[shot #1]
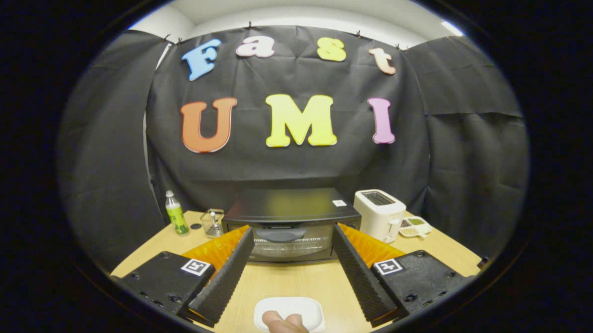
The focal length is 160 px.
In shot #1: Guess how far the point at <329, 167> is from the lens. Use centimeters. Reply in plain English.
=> It's 76.6 cm away.
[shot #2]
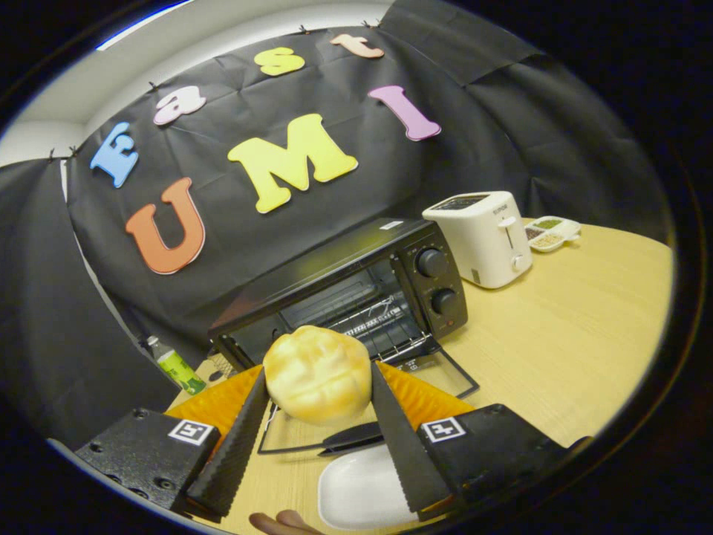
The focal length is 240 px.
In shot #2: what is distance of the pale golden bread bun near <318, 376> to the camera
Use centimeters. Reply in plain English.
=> Approximately 11.6 cm.
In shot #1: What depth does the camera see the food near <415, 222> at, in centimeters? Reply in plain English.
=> Roughly 49.9 cm.
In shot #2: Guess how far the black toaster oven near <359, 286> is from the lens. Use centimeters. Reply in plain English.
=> About 49.8 cm from the camera.
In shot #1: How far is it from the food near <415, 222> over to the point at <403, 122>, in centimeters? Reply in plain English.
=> Just about 69.7 cm.
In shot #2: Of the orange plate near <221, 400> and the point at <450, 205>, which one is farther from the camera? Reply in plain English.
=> The point at <450, 205> lies farther out.
